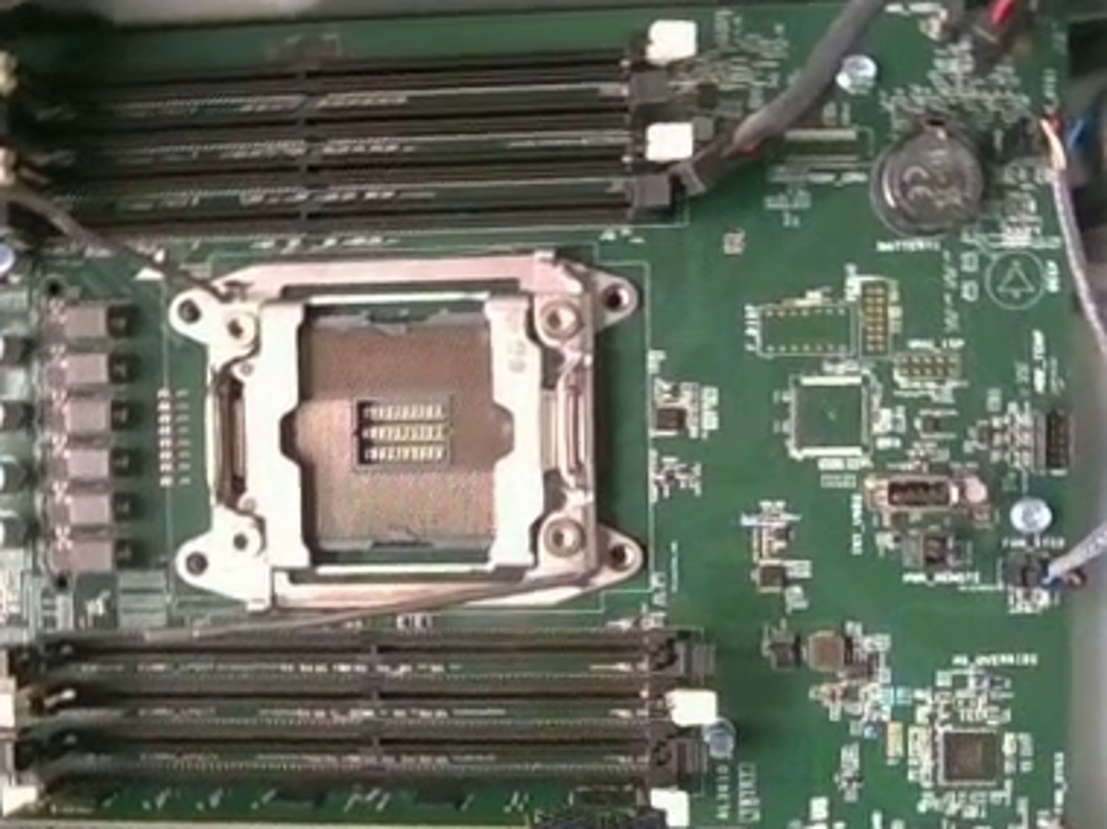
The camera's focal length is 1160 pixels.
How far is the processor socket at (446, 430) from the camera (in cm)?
25.4
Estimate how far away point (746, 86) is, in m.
0.25
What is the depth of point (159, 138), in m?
0.25
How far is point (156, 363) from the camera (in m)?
0.26
